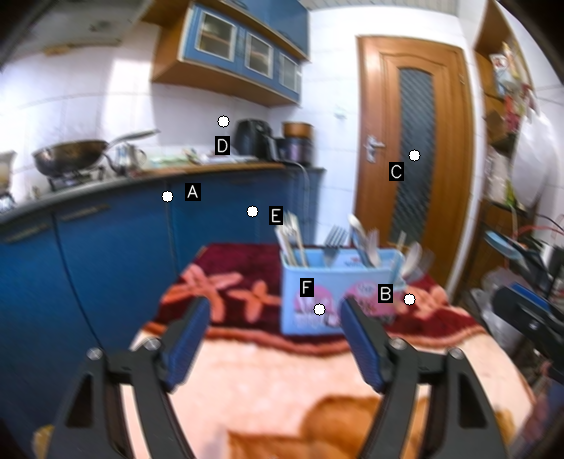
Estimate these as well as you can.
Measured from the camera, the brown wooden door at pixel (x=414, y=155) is 114 cm away.
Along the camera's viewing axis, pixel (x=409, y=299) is 36 cm out.
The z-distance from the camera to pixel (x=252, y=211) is 102 cm.
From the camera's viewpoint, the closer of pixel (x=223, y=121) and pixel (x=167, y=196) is pixel (x=167, y=196).
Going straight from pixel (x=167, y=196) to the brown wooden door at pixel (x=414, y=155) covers 142 cm.
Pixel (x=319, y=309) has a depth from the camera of 28 cm.
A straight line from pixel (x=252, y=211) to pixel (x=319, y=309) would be 80 cm long.
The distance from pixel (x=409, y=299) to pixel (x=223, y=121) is 146 cm.
